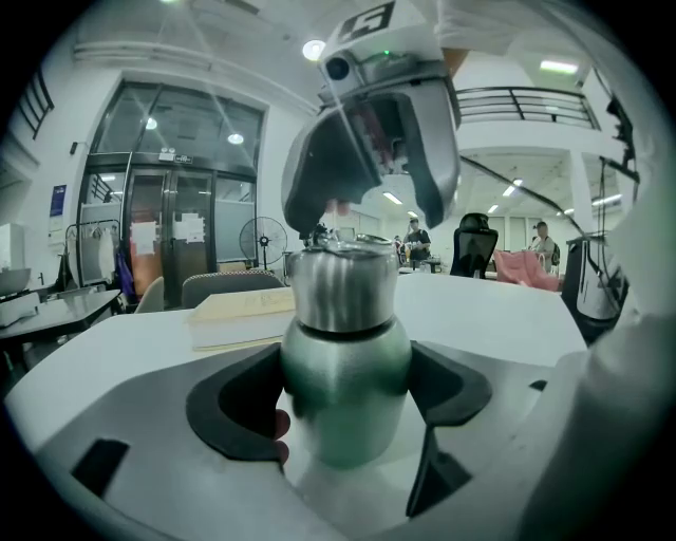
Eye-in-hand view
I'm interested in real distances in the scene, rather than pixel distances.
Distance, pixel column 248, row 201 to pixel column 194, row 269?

about 1770 millimetres

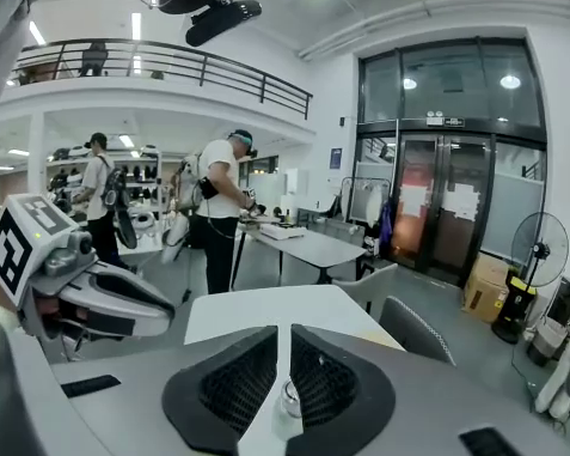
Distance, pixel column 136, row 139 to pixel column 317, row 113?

about 4163 millimetres

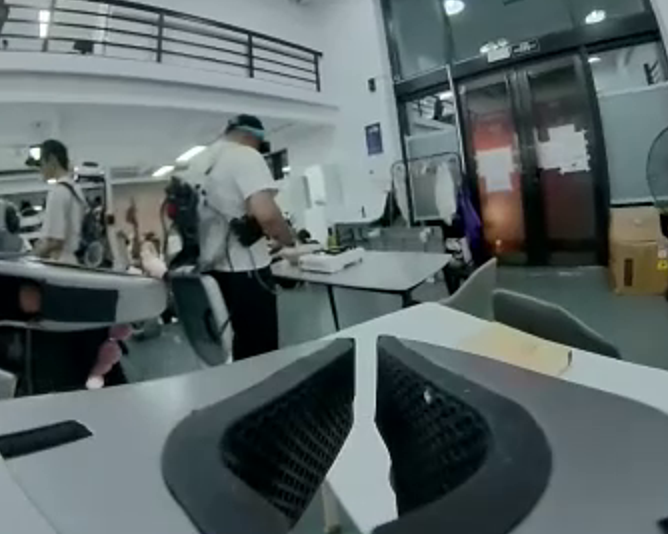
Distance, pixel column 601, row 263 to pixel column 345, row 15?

about 5081 millimetres

